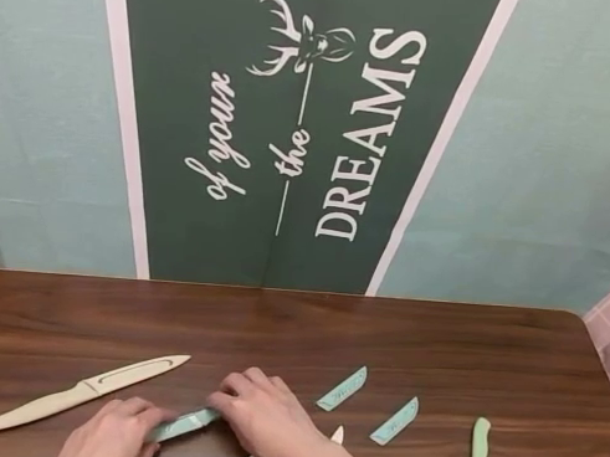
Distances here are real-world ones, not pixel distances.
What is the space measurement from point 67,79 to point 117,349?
0.34m

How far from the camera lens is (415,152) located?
0.61 m

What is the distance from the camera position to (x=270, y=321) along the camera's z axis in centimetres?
74.7

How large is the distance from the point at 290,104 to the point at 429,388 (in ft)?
1.35

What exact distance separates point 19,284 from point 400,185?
48.8 centimetres

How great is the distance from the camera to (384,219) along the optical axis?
68.9cm

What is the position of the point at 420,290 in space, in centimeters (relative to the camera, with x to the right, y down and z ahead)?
(16.6, 9.9, 80.6)

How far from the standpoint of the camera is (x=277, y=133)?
0.58 metres

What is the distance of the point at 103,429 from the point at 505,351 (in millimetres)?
528

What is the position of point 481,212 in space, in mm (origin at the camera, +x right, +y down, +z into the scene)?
(215, -20, 696)

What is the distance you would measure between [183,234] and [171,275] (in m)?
0.09

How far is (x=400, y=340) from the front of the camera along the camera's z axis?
751mm

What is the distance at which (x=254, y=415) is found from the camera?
0.53 metres

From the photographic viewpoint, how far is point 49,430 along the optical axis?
0.58 m

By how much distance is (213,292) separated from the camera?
0.77m

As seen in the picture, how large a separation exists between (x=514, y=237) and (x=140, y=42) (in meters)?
0.50

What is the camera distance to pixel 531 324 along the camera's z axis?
31.74 inches

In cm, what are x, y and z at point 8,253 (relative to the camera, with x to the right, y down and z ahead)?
(-36.0, 3.6, 70.9)

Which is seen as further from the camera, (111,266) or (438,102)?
(111,266)
